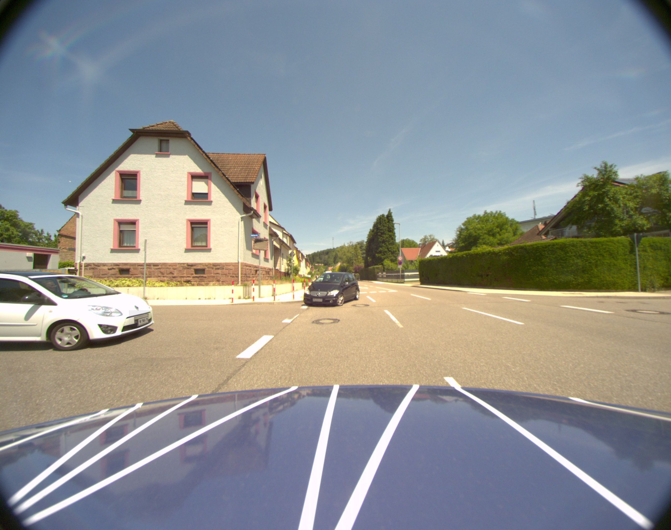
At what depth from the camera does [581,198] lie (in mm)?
17549

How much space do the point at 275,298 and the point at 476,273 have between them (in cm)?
1402

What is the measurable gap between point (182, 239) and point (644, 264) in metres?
25.7

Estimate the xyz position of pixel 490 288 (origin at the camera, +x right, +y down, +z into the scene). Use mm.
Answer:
(10444, 1400, 15994)

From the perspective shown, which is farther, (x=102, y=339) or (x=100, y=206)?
(x=100, y=206)

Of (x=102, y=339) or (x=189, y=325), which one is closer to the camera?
(x=102, y=339)

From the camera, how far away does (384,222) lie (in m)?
47.9

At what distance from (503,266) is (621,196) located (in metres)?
8.41

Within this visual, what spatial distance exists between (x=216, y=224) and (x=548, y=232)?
105 ft

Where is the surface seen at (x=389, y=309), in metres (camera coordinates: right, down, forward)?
(2.22, 1.74, 9.91)

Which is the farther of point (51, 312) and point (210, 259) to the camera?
point (210, 259)

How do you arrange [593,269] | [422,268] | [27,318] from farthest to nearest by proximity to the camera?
1. [422,268]
2. [593,269]
3. [27,318]

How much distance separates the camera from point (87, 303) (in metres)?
4.86

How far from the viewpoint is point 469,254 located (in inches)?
689

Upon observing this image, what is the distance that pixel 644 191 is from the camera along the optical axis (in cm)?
1524

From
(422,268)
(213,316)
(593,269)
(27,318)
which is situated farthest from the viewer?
(422,268)

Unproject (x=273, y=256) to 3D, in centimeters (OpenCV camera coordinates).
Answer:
(-607, -104, 2261)

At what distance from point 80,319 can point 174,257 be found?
10205 millimetres

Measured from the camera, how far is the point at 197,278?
44.1 ft

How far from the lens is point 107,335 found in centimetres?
461

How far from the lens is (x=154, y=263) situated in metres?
13.4

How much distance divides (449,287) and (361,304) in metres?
11.0

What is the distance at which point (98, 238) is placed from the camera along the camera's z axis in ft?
43.4
